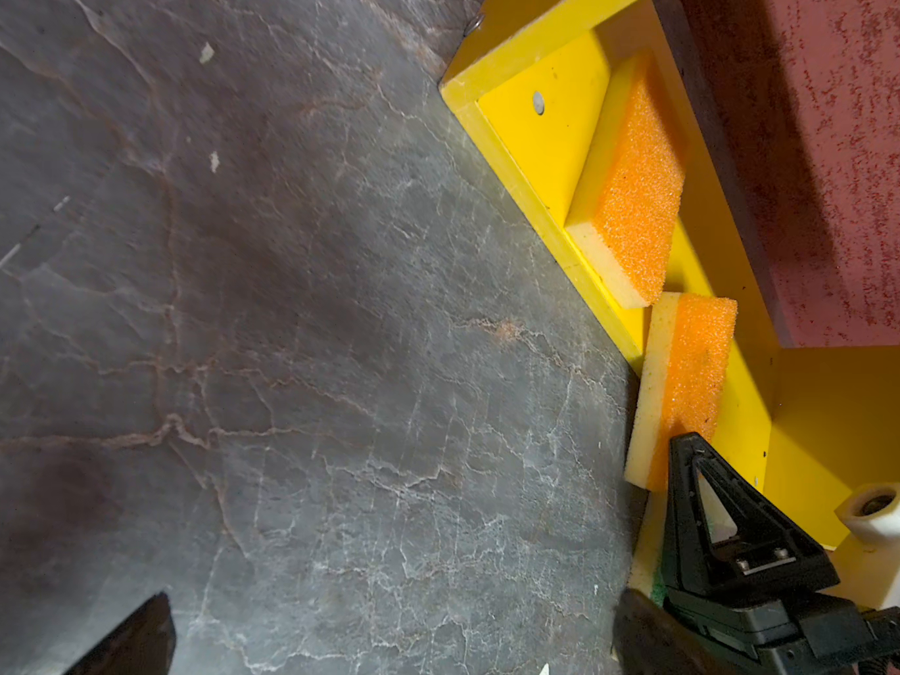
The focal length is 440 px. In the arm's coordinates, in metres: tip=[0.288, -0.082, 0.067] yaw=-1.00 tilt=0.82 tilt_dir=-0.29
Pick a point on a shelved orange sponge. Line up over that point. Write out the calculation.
Shelved orange sponge: at (624, 204)
Spot straight below the gripper: (271, 541)
Gap right in the picture ≈ 0.173 m
Gap up in the picture ≈ 0.130 m
Picture right, in the arm's axes = (cos(yaw), sin(yaw)) = (cos(-1.00), sin(-1.00)) = (0.540, -0.841)
Picture up, in the arm's axes = (-sin(yaw), cos(yaw)) = (0.841, 0.540)
Move = gap right * picture right + gap up * picture up = 0.173 * (0.540, -0.841) + 0.130 * (0.841, 0.540) = (0.203, -0.075) m
Goal = tip + move = (0.288, -0.082) + (0.203, -0.075) = (0.491, -0.157) m
Distance to move = sqrt(0.203^2 + (-0.075)^2) = 0.216 m
Lined up already (within 0.02 m)? 0.216 >= 0.02, so no
